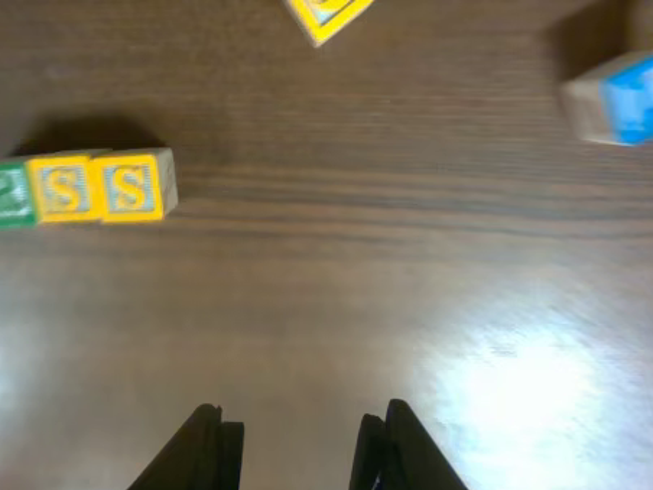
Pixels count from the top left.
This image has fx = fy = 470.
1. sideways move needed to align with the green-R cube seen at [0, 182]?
Best guess: 13 cm to the left.
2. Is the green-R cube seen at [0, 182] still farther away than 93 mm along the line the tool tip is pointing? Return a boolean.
True
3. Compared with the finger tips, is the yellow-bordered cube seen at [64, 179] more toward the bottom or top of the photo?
The yellow-bordered cube seen at [64, 179] is nearer the top of the photo than the finger tips.
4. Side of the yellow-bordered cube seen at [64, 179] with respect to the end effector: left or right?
Should be left.
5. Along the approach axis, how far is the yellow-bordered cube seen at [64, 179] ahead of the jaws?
It's 14 cm.
